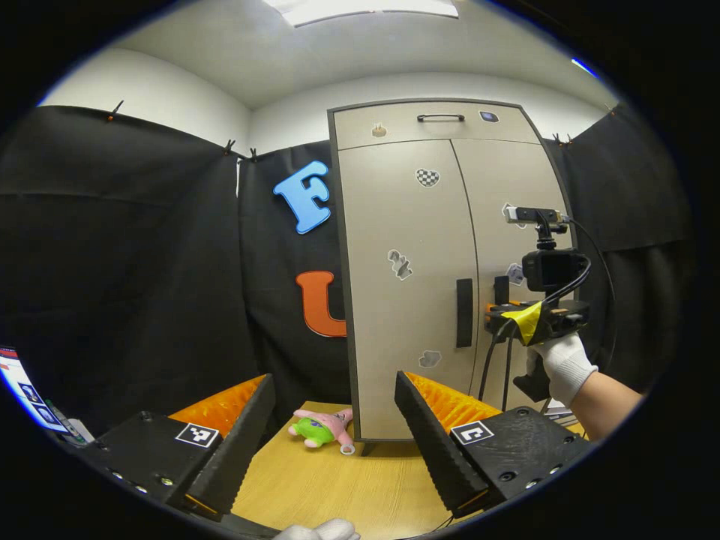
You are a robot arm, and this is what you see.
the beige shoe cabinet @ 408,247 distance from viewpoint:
46.3 centimeters
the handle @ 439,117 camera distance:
44.4 centimeters
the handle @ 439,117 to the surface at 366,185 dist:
28.5 centimeters
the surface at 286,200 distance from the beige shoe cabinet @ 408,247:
81.3 centimeters
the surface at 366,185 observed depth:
47.4 centimeters
